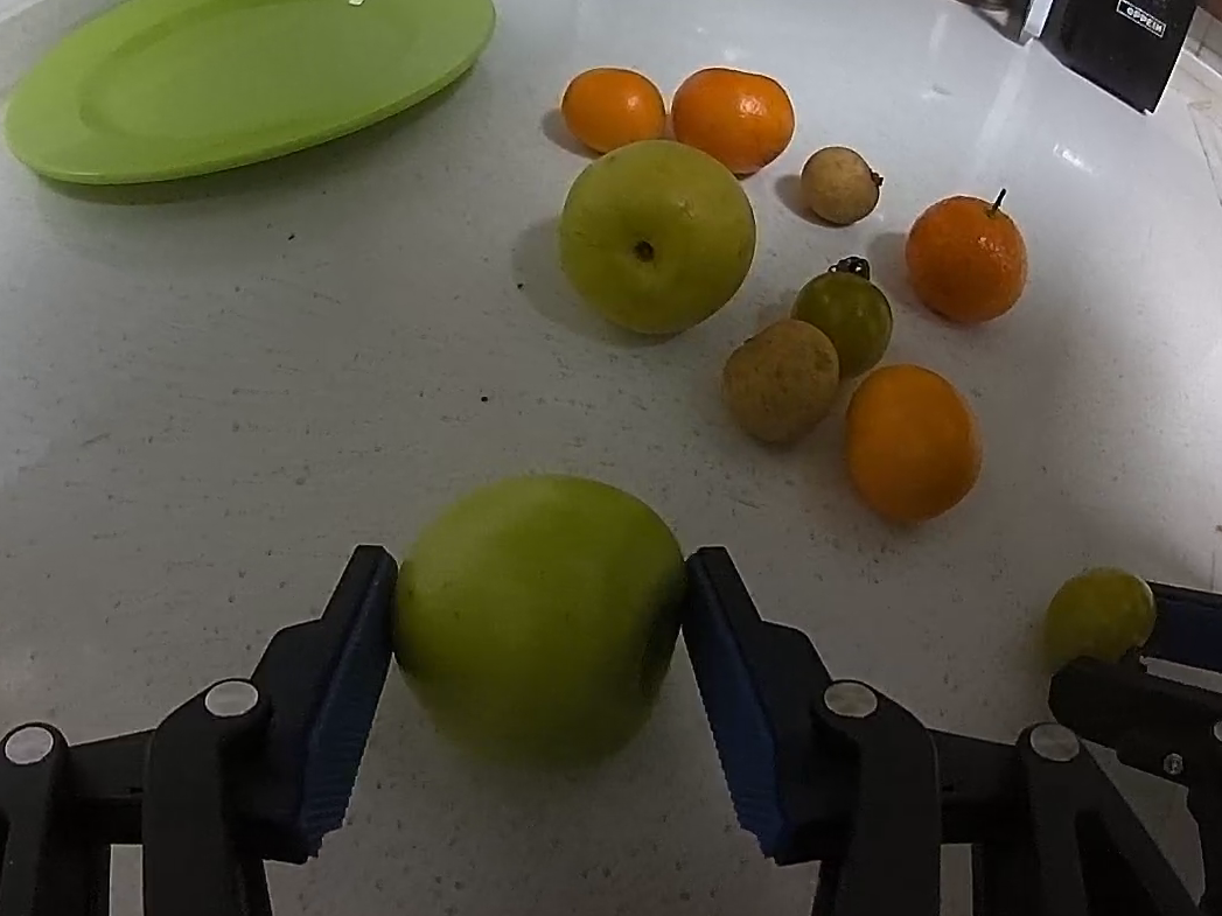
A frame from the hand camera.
Carrying the large green apple at (544,592) to the green plate at (252,60) means a horizontal move to the left in the frame.
With the large green apple at (544,592) as reference, camera depth of the green plate at (252,60): farther.
The way the green plate at (252,60) must go, vertically in the frame, to land at the large green apple at (544,592) is down.
